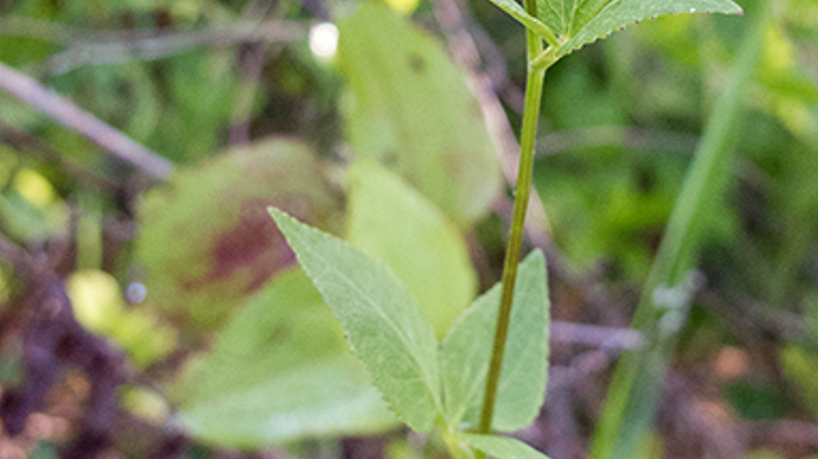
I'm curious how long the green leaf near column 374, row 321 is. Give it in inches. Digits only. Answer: 2.2
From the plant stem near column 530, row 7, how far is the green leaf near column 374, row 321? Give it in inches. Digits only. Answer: 3.0
